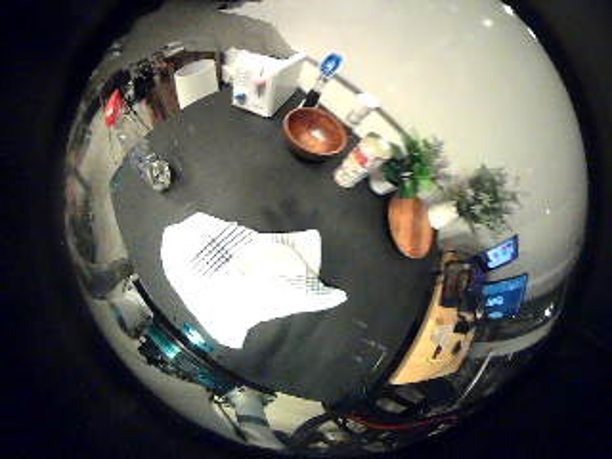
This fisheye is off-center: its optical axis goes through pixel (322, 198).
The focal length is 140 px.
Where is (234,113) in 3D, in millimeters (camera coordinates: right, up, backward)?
(-308, 269, -388)

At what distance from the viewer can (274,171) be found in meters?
0.376

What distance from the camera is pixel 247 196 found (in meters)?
0.324

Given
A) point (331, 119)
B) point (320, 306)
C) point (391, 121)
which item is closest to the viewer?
point (320, 306)

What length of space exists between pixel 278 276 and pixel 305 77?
771mm

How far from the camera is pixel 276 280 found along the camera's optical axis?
9.79 inches

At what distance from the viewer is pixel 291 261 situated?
26.1cm

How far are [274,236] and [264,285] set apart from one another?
0.347ft

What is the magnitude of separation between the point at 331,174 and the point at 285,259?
0.283m

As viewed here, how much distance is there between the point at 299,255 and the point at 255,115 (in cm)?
45.6

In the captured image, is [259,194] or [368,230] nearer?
[259,194]

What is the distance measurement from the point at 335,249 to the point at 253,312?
0.245 metres

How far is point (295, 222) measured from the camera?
34.7 cm

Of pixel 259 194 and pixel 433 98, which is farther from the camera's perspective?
pixel 433 98

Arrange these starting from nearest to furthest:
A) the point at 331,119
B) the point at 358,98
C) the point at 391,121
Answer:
1. the point at 358,98
2. the point at 331,119
3. the point at 391,121

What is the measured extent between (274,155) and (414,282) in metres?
0.640

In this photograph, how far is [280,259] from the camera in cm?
25.5

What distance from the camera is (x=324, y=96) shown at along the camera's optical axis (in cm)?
58.1

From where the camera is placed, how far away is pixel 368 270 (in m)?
0.373

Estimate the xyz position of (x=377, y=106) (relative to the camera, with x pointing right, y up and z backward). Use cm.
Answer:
(15.1, 25.6, -36.3)

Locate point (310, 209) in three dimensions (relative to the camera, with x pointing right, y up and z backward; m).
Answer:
(-0.040, -0.041, -0.377)

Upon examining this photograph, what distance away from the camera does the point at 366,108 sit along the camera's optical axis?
360mm

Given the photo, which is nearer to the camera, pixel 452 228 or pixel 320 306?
pixel 320 306
